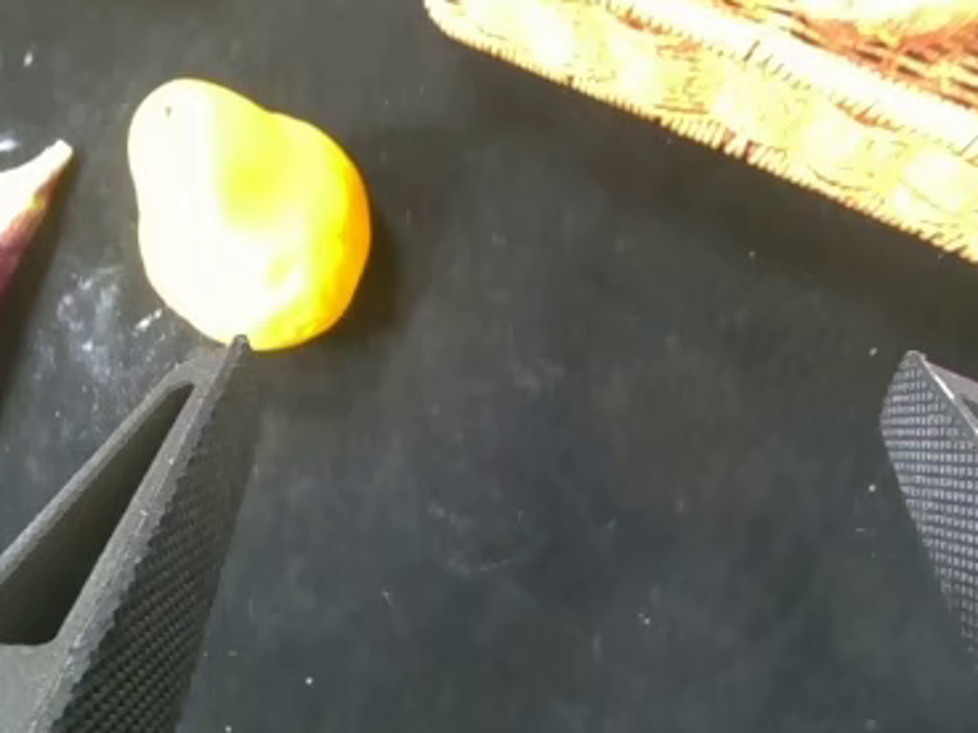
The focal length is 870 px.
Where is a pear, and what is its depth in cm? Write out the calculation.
Location: (251, 213)
Edges: (131, 175), (362, 275)
Size in the image = √((362 - 131)² + (275 - 175)²) = 252 px
Physical size ≈ 7.0 cm
Distance = focal length · physical size / size in the image = 870 · 7.0 / 252 = 24.2 cm
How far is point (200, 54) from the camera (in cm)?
32.1
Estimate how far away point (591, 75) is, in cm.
27.0
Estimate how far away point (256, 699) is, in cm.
28.5
